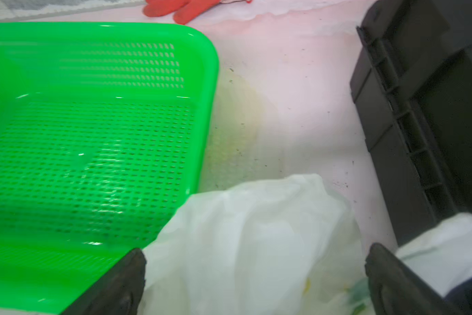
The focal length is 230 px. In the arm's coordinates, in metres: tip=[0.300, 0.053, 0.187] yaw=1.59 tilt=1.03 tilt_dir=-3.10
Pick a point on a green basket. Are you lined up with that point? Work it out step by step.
Green basket: at (70, 110)
Going straight down, the gripper lands at: (261, 273)
Gap right in the picture ≈ -0.288 m
Gap up in the picture ≈ 0.197 m
Picture right, in the arm's axes = (cos(yaw), sin(yaw)) = (cos(1.59), sin(1.59)) = (-0.019, 1.000)
Picture up, in the arm's axes = (-sin(yaw), cos(yaw)) = (-1.000, -0.019)
Move = gap right × picture right + gap up × picture up = -0.288 × (-0.019, 1.000) + 0.197 × (-1.000, -0.019) = (-0.192, -0.292) m
Target = tip + move = (0.300, 0.053) + (-0.192, -0.292) = (0.108, -0.239) m
Length of the move = √((-0.192)² + (-0.292)²) = 0.349 m
Lined up (within 0.02 m)? 0.349 ≥ 0.02, so no
